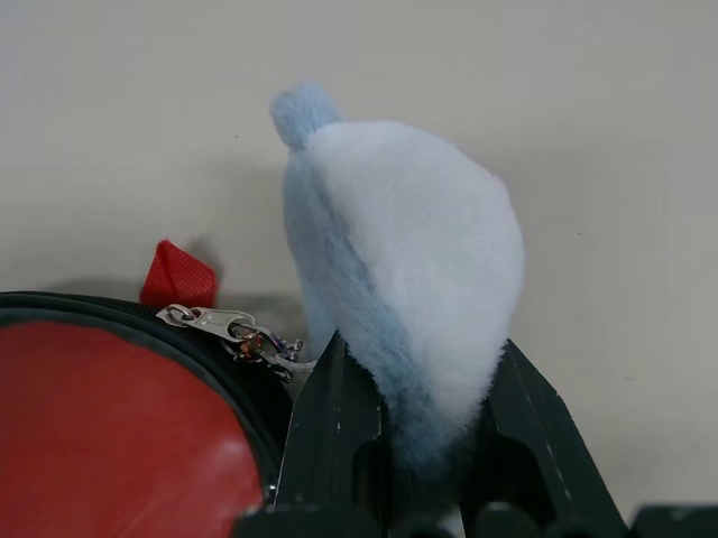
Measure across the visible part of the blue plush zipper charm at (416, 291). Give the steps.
Real size ≈ 5.7 cm
Opposite edges: (378, 121), (459, 481)
Apparent size = √((459 - 378)² + (481 - 121)²) = 369 px
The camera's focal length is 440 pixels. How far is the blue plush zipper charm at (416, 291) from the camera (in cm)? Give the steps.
Depth = focal length · real size / apparent size = 440 · 5.7 / 369 = 6.8 cm
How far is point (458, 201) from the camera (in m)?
0.066
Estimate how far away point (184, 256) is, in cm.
14.4
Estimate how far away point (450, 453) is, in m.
0.063
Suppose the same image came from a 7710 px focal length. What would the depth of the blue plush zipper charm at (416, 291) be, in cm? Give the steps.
Depth = focal length · real size / apparent size = 7710 · 5.7 / 369 = 119.1 cm
